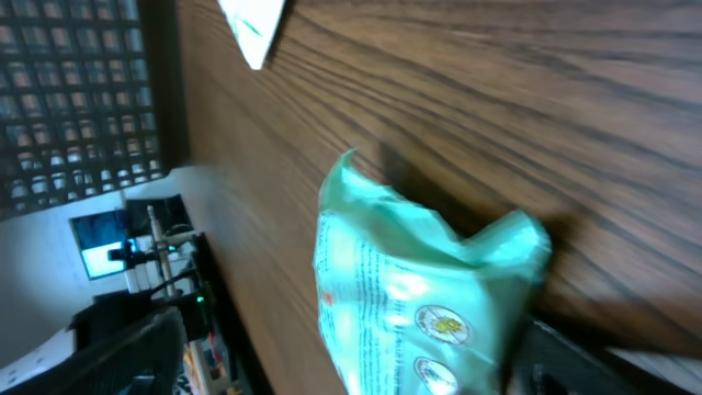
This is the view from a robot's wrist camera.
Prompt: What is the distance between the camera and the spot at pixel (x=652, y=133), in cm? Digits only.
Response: 6.4

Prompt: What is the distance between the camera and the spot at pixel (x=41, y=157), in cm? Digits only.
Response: 43.9

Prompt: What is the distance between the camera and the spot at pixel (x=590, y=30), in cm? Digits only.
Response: 7.0

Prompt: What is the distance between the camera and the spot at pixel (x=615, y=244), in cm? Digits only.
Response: 7.3

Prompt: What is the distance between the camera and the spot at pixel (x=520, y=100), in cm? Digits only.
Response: 8.5

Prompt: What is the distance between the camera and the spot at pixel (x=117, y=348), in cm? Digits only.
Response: 7.0

